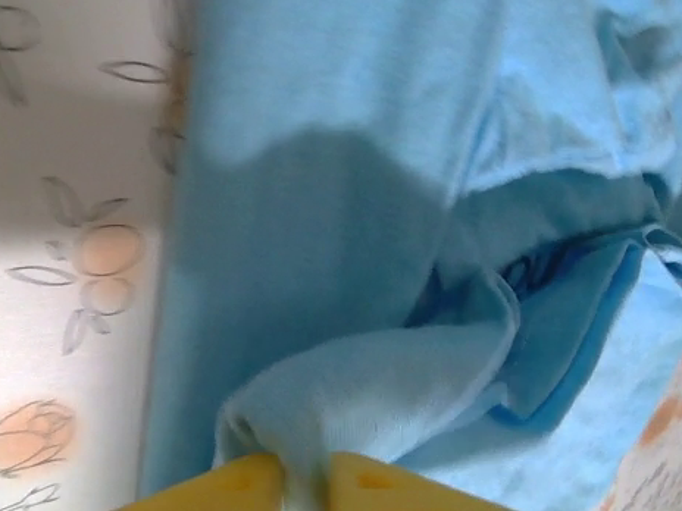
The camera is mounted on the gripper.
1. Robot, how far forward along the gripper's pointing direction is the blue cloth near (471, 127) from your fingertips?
61 millimetres along the approach axis.
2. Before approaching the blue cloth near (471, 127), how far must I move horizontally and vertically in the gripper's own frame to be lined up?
Go 38 millimetres right and 44 millimetres up.
